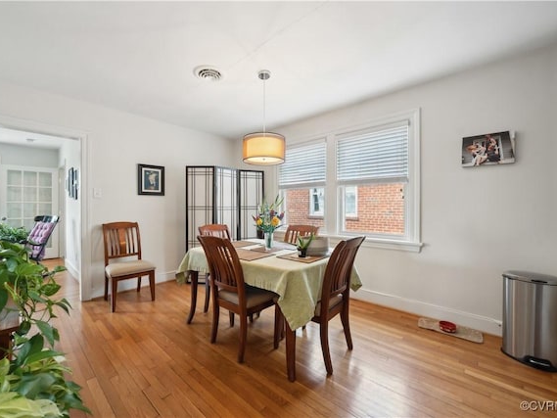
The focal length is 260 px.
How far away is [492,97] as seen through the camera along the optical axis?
242 centimetres

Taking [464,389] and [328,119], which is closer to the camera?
[464,389]

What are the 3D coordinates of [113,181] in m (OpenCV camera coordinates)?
(-2.21, -0.36, 3.36)

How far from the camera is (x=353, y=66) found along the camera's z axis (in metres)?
2.41

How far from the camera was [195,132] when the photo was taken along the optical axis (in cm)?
430

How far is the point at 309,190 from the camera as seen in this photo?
391cm

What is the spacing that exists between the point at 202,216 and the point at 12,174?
4411mm

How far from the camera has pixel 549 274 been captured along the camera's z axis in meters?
2.18

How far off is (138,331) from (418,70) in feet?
11.8

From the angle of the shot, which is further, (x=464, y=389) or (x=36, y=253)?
(x=36, y=253)

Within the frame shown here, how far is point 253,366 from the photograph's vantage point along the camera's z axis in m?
1.91

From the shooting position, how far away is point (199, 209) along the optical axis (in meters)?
4.05

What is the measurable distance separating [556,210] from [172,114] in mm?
4164

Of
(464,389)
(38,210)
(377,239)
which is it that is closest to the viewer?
(464,389)

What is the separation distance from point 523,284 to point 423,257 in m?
0.84

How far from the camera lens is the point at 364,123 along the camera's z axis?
3208 mm

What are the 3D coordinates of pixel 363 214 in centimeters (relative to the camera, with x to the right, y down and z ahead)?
(108, 8, 337)

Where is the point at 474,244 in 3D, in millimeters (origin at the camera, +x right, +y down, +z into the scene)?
(1836, 333, 2522)

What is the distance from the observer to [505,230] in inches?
93.4

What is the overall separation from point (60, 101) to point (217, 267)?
278 centimetres

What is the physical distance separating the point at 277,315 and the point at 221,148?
11.3ft

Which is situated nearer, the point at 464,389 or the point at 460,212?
the point at 464,389

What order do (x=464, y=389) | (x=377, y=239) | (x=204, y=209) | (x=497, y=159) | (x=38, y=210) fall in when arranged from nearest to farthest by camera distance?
(x=464, y=389), (x=497, y=159), (x=377, y=239), (x=204, y=209), (x=38, y=210)
